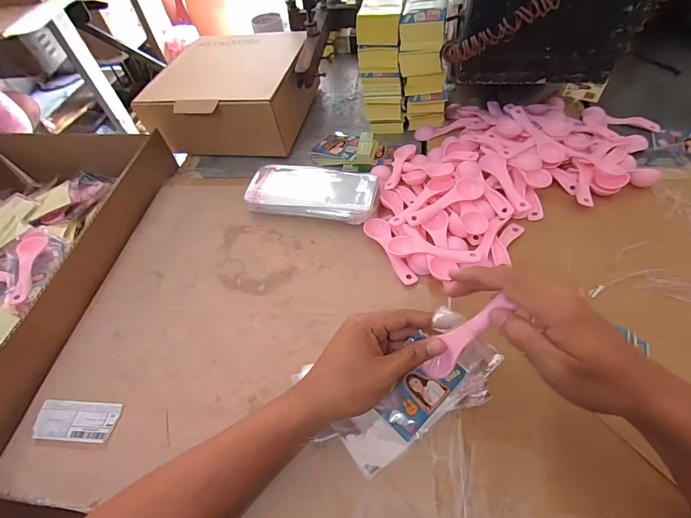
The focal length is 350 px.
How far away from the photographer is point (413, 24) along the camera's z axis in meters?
0.495

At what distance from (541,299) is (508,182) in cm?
28.0

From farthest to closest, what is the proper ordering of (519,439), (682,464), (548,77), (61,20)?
1. (61,20)
2. (548,77)
3. (519,439)
4. (682,464)

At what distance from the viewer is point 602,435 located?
332 millimetres

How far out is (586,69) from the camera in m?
0.476

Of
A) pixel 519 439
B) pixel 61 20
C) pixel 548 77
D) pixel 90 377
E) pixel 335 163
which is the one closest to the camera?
pixel 519 439

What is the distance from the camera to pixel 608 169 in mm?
486

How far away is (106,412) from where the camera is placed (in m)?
0.390

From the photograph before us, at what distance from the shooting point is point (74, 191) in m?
0.617

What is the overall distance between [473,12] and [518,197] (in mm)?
239

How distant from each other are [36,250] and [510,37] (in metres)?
0.721

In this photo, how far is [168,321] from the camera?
443 millimetres

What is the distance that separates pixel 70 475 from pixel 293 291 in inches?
11.58

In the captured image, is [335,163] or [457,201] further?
[335,163]

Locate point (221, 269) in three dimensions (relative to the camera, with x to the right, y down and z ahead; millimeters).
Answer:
(-170, 15, 485)

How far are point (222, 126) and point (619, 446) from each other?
66.0 cm

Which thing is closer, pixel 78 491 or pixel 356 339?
pixel 356 339

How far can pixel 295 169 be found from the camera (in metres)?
0.553

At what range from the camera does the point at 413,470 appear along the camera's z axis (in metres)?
0.328

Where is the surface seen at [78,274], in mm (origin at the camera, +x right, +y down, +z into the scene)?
(-343, 20, 455)

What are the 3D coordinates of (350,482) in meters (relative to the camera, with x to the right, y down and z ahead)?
(0.005, 0.207, 0.327)

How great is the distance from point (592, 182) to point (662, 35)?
0.496 meters

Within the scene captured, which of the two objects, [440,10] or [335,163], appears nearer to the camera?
[440,10]
